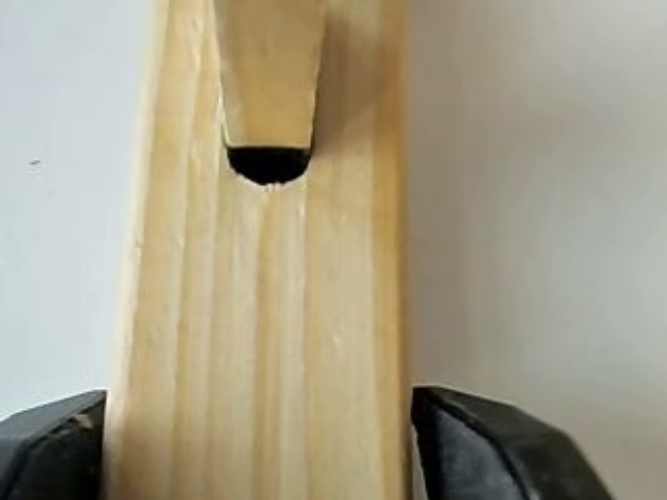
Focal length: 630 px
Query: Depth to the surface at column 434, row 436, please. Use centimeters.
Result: 9 cm
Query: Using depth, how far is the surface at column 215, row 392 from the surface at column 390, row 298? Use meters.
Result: 0.03 m
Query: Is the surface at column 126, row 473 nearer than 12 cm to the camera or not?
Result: yes
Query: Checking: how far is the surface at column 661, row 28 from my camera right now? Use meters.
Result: 0.18 m
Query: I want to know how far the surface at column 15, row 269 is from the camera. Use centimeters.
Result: 11 cm
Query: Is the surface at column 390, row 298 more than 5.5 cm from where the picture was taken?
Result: yes
